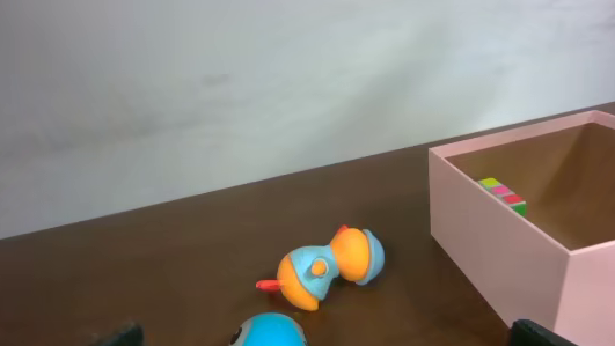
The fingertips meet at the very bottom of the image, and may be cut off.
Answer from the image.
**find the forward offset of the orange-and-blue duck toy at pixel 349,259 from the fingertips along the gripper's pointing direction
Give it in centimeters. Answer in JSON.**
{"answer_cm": 22.0}

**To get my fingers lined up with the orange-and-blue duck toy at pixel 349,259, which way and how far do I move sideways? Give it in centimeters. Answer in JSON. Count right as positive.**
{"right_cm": 1.7}

